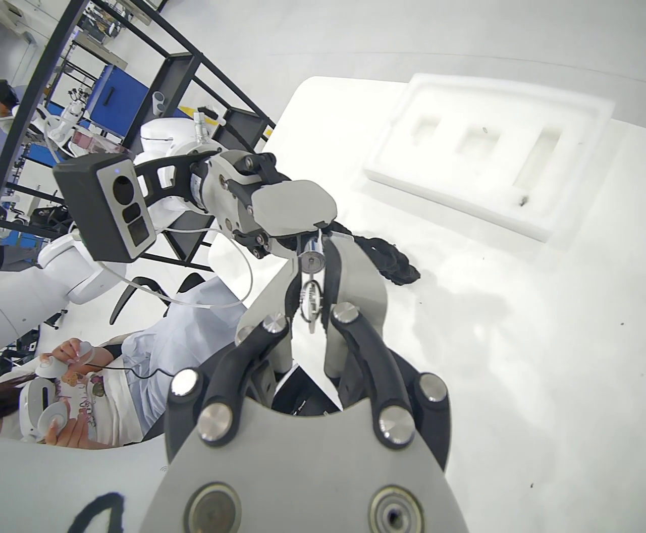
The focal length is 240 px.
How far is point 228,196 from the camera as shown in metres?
0.199

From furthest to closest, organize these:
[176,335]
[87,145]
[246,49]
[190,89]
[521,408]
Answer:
1. [190,89]
2. [246,49]
3. [87,145]
4. [176,335]
5. [521,408]

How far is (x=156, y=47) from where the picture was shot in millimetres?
885

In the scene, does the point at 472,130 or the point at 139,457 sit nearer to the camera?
the point at 139,457

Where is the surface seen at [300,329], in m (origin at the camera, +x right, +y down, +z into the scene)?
(-0.035, 0.150, 0.497)

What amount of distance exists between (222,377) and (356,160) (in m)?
0.516

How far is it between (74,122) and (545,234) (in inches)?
128.38

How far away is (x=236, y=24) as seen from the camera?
2355mm

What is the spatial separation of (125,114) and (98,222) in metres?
2.100

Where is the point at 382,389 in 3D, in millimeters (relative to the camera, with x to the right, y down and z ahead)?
(18, 36, 63)

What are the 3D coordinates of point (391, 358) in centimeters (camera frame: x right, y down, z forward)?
(2.3, 3.1, 7.3)

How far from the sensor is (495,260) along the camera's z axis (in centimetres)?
34.9

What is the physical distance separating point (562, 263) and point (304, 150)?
0.545 meters

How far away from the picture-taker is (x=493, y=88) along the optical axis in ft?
1.176

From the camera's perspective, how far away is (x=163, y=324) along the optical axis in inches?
28.65

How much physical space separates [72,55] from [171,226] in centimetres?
448.7

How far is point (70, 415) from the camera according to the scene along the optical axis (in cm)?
54.8

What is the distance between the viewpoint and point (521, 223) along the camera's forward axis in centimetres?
30.8

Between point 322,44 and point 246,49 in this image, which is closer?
point 322,44

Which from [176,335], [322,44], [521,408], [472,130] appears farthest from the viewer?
[322,44]

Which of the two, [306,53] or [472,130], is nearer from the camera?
[472,130]

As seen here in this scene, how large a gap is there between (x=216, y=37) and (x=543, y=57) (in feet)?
10.205

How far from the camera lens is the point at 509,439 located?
0.293 meters
